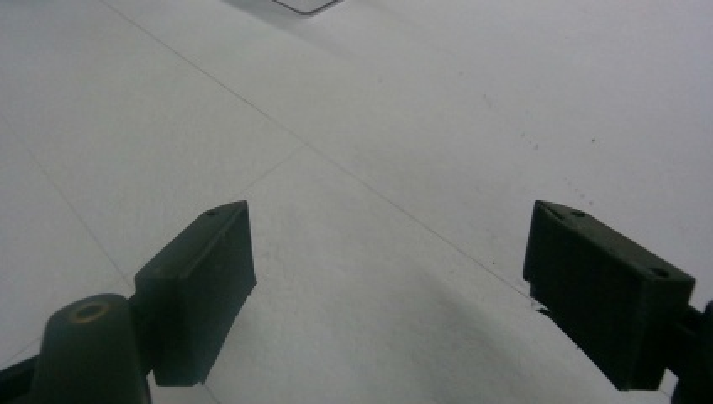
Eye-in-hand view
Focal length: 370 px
What is the distance between the camera and the surface at column 389, row 376? Answer: about 116 mm
The surface at column 170, row 105 closer than 300 mm to the lens? Answer: yes
Which would the camera see as farther away: the surface at column 194, row 81 or the surface at column 327, row 251? Answer: the surface at column 194, row 81
